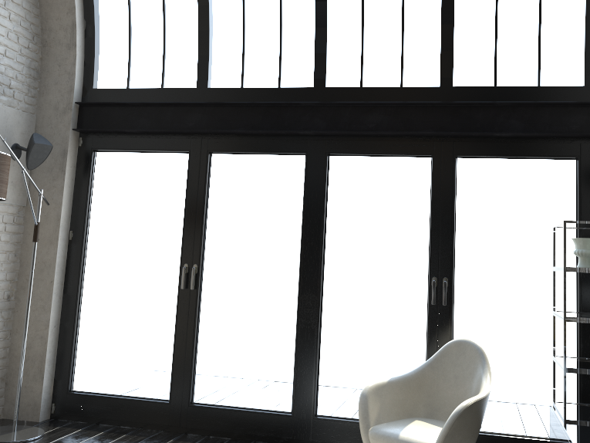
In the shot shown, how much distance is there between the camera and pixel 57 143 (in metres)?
5.89

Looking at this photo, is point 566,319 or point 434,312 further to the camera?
point 434,312

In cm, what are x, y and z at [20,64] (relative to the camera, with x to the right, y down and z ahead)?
(-229, -131, 571)

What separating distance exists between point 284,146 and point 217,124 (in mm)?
600

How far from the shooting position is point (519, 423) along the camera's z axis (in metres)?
6.42

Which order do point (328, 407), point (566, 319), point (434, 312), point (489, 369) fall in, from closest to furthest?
point (566, 319) < point (489, 369) < point (434, 312) < point (328, 407)

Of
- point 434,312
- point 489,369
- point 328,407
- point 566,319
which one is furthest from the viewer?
point 328,407

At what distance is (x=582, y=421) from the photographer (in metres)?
3.95

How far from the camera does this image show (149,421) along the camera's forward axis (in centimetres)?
565

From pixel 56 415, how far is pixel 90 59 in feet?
9.88

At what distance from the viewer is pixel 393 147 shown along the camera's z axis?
208 inches

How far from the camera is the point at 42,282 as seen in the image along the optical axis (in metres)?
5.83

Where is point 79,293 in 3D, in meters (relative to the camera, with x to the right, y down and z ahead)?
(-1.81, 0.59, 5.89)

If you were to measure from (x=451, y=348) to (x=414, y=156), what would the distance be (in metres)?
1.54

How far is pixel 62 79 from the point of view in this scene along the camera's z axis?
5.91 meters

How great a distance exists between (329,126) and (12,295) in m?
2.98

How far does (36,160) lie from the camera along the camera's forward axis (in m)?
5.64

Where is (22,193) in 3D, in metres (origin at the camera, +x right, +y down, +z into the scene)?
(-2.29, -0.24, 5.86)

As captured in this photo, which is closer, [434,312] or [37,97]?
[434,312]

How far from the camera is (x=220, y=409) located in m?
5.51

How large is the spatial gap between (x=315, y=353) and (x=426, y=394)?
3.66ft

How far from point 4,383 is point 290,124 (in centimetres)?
315

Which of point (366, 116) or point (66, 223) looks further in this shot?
point (66, 223)
